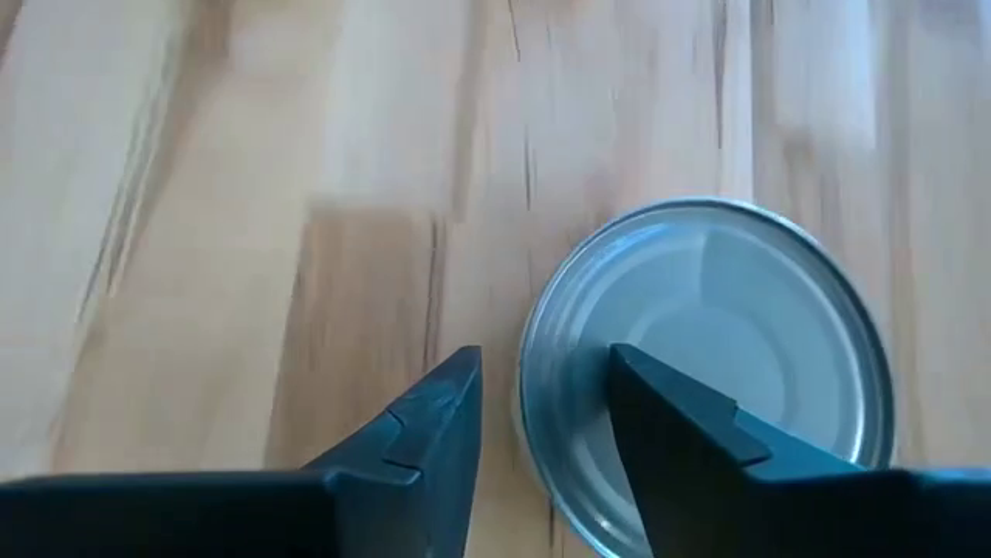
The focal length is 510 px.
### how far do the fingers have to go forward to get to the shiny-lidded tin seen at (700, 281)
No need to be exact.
1 centimetre.

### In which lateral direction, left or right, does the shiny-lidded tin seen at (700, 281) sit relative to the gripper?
Right.

